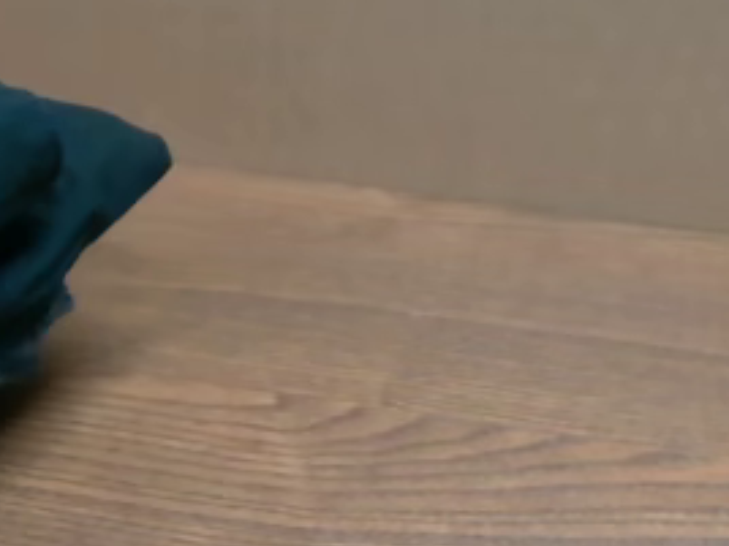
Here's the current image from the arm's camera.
Operator: Ranking the surface at (425,533) and the brown cardboard wall at (477,1) by distance from the camera, which comes out farther?
Robot: The brown cardboard wall at (477,1)
Operator: The surface at (371,39) further away than the surface at (213,482)? Yes or no?
Robot: Yes
Operator: Which is the closer of the two, the surface at (635,63) or the surface at (140,487)?
Robot: The surface at (140,487)
Operator: How far does the surface at (635,63) sit from the brown cardboard wall at (477,1) (millimeters)? No need to be exact.
Robot: About 109 millimetres
Operator: Measure the surface at (140,487) to the surface at (371,39), straight line. In millimeters, please. No need to be exact.
Robot: About 348 millimetres
